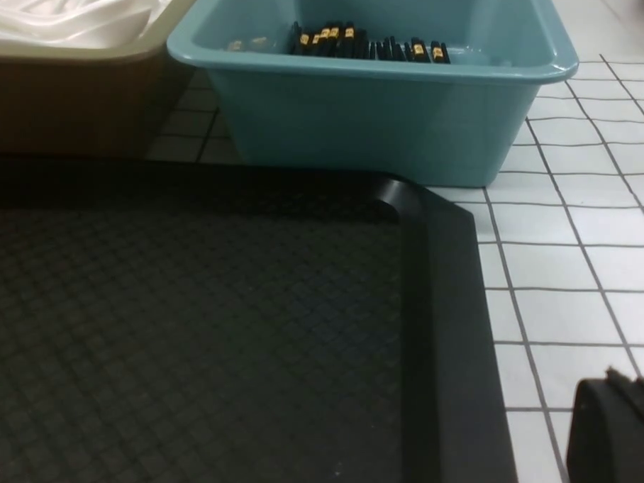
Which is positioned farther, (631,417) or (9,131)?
(9,131)

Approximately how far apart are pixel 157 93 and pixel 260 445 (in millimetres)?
267

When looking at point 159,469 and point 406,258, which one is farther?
point 406,258

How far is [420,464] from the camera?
0.248m

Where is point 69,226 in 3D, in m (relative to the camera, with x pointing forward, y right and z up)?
(0.396, -0.147, 0.008)

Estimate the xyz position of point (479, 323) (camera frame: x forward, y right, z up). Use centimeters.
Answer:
(28.2, 7.0, -3.7)

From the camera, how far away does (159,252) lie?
14.78 inches

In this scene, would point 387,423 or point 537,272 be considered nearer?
point 387,423

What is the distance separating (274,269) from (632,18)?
1.915ft

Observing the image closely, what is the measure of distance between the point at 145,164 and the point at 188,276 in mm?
109

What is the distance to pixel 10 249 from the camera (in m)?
0.380

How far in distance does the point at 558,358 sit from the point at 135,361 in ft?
0.671

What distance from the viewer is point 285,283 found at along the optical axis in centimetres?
35.2

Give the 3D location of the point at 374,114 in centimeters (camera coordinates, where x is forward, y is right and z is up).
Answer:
(38.9, 3.2, 7.7)

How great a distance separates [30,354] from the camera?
31.3 centimetres

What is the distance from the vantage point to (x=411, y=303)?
33.2cm

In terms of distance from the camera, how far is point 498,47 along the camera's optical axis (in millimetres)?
547

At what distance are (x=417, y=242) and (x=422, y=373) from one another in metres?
0.112

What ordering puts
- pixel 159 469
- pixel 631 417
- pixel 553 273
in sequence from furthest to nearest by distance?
1. pixel 553 273
2. pixel 159 469
3. pixel 631 417

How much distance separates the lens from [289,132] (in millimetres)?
409

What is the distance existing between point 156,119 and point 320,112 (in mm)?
140

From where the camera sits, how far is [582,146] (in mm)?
481

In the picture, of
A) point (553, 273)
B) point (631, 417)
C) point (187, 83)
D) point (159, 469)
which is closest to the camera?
point (631, 417)
